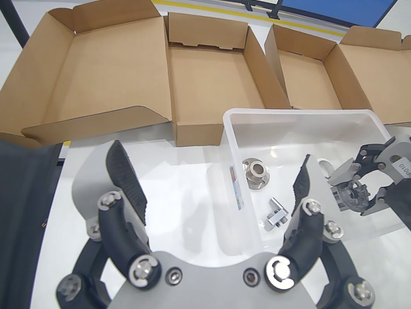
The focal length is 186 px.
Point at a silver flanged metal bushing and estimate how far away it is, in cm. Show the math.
Location: (256, 173)
Edge pixels: (253, 158), (260, 189)
Span in the image = sqrt((260 - 253)^2 + (189 - 158)^2) = 32 px
True span ≈ 5.4 cm
Distance from the camera = focal length * true span / span in the image = 186 * 5.4 / 32 = 31.4 cm
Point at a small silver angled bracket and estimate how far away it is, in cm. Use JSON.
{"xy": [277, 213], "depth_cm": 29.2}
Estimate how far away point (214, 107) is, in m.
0.389
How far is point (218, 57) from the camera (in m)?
0.470
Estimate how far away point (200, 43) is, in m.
0.465
